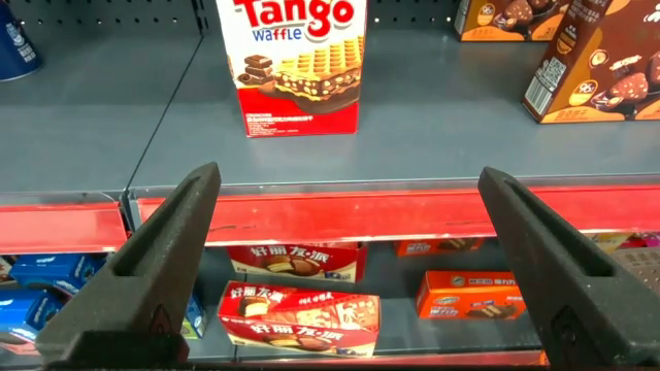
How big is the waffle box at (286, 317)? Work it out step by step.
Actual size ≈ 22.6 cm
Edges: (218, 311), (378, 327)
Size in pixels = √((378 − 218)² + (327 − 311)²) = 161 px
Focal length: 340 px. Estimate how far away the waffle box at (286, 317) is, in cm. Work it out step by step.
Distance from the camera = focal length × actual size ÷ size in pixels = 340 × 22.6 ÷ 161 = 47.7 cm
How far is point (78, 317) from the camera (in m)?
0.06
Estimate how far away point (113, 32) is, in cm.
40.8
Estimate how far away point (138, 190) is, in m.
0.23
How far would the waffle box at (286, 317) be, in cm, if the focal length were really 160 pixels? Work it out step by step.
Distance from the camera = focal length × actual size ÷ size in pixels = 160 × 22.6 ÷ 161 = 22.5 cm
